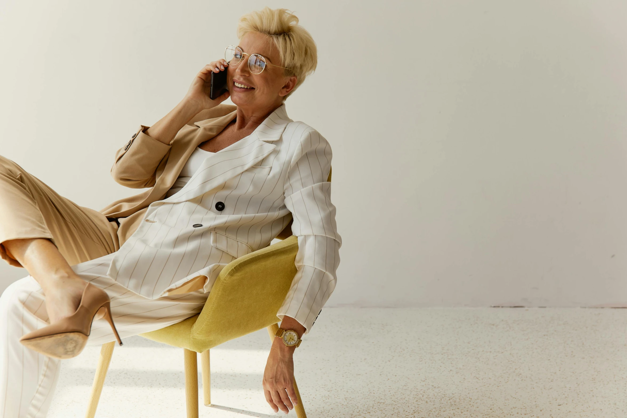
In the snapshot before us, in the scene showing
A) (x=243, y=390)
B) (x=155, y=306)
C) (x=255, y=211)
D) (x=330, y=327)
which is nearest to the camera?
(x=155, y=306)

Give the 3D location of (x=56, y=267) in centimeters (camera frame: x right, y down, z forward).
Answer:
(-57, 13, 122)

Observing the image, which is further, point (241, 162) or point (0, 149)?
point (0, 149)

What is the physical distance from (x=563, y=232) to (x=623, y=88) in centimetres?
87

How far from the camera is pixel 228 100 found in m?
3.33

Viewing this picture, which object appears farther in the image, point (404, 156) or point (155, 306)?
point (404, 156)

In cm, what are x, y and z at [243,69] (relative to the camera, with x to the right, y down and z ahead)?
(-22, -45, 177)

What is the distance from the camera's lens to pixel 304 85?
3.11m

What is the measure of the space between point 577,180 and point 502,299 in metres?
0.82

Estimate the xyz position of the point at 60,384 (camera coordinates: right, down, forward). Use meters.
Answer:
(-1.03, 0.71, 2.24)

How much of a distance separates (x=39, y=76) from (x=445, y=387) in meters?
2.61

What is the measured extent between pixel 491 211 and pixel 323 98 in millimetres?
1177

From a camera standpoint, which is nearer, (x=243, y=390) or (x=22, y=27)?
(x=243, y=390)

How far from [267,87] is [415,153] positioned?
5.12 ft

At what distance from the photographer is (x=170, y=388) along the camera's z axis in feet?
7.22

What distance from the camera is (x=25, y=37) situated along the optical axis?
9.76ft

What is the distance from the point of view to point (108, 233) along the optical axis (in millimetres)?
1773

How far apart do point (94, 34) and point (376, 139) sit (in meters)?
1.66

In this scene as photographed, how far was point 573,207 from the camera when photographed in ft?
10.6

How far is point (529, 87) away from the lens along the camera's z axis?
10.3ft

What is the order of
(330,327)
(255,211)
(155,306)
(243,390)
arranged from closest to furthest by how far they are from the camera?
(155,306)
(255,211)
(243,390)
(330,327)

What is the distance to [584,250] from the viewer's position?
128 inches

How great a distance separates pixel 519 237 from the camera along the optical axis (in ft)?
10.6
